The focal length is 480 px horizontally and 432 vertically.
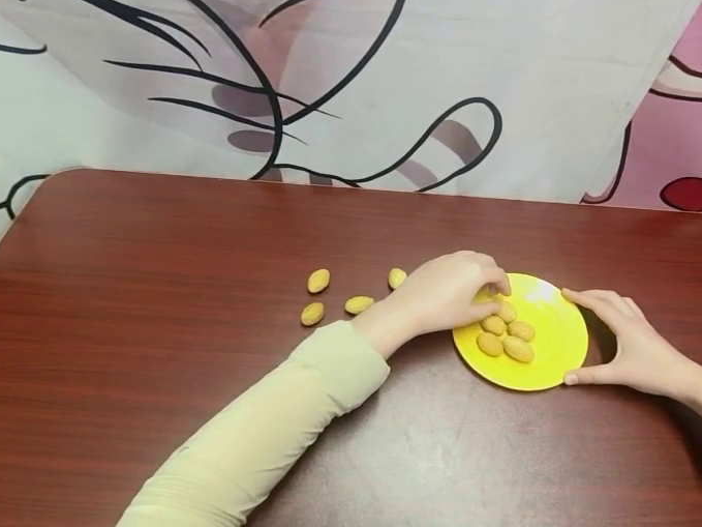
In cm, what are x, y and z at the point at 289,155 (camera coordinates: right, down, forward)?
(-7.5, -15.1, 61.7)

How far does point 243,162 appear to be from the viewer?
0.637m

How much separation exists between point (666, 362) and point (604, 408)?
0.087 m

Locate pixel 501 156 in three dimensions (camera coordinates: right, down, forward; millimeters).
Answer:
(186, -147, 571)

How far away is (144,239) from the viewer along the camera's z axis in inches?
24.73

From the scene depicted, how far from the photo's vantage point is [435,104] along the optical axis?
516 mm

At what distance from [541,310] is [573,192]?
20.9 cm

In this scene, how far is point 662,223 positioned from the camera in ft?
2.024

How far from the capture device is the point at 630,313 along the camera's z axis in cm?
47.9

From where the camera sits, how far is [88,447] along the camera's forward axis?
486 mm

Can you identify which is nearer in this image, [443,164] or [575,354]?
[575,354]

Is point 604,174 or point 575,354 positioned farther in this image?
point 604,174

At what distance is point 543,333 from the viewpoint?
1.642 ft

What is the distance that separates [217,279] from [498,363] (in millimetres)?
333

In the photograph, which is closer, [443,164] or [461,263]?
[461,263]

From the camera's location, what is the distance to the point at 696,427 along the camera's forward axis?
1.485 ft

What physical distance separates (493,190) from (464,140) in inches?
4.25

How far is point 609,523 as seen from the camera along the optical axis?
41.1 centimetres

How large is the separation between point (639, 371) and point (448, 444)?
20.0cm

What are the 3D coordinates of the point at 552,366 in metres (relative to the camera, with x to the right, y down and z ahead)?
(0.211, 0.119, 0.486)

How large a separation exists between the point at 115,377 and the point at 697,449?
1.904ft
